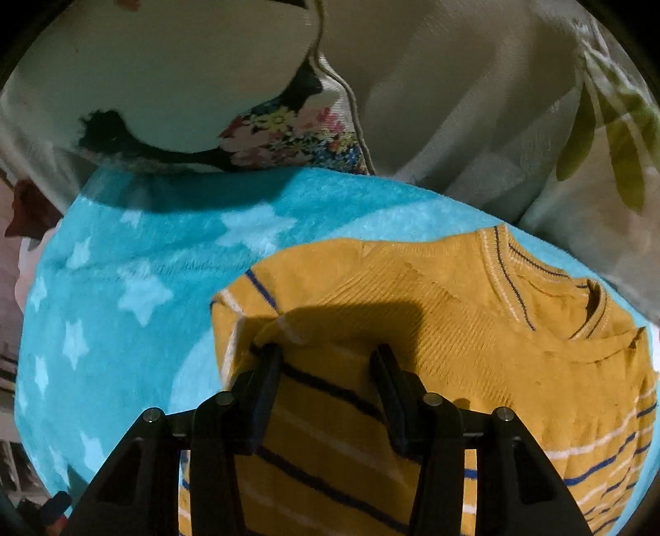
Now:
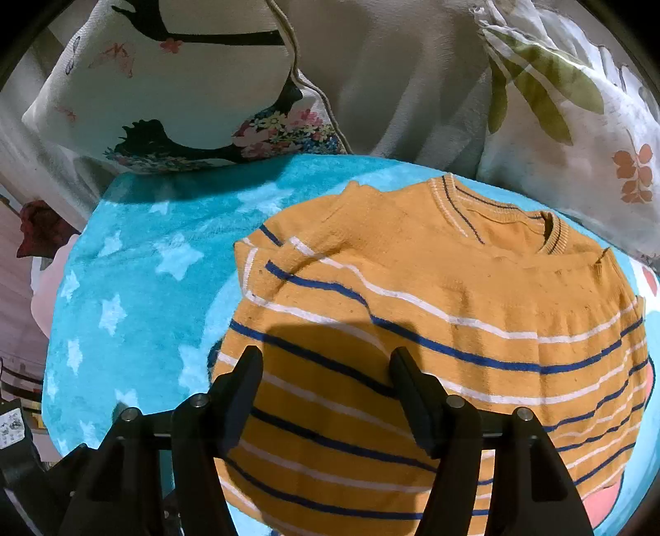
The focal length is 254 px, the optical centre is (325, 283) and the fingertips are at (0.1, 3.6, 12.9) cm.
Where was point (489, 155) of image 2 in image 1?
[545, 204]
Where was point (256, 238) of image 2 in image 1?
[240, 291]
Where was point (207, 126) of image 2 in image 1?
[184, 121]
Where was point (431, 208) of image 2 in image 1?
[479, 274]
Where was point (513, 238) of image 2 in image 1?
[559, 315]
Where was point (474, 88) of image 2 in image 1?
[542, 118]
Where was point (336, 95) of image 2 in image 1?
[366, 95]
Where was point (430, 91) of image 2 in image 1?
[490, 112]
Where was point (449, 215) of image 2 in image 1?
[499, 284]
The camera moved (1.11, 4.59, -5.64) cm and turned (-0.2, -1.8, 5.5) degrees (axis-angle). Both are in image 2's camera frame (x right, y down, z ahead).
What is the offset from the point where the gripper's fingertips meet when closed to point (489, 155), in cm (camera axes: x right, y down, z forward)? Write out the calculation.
In image 1: (545, 204)
Lens distortion: too large to triangulate
Estimated depth ≈ 19.1 cm
Right of the camera ≈ 16.3 cm
Down from the camera ≈ -12.7 cm
From the fingertips = (right, down, depth) - fingertips = (16.3, -12.7, 19.1) - (0.1, 3.6, 12.9) = (16.2, -16.3, 6.2) cm
Between the fingers? no
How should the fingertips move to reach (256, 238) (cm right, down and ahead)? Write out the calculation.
In image 1: (240, 291)
Lens distortion: small
With the camera's turn undone = (240, 291) rotated by (0.2, 1.8, -5.5) degrees = (250, 298)
Disparity in y = 298 - 238 = 60 px
Pixels from centre = 298 - 283 = 15 px
Depth = (focal length × move down - pixels from centre × move ahead) / disparity = (254 × 4.59 - 15 × (-5.64)) / 60 = (1165.86 - (-84.6)) / 60 = 1250.46 / 60 = 20.8 cm
Right of the camera ≈ -5.9 cm
Down from the camera ≈ -3.8 cm
From the fingertips = (right, down, depth) - fingertips = (-5.9, -3.8, 20.8) - (0.1, 3.6, 12.9) = (-6.0, -7.4, 7.9) cm
Between the fingers? no
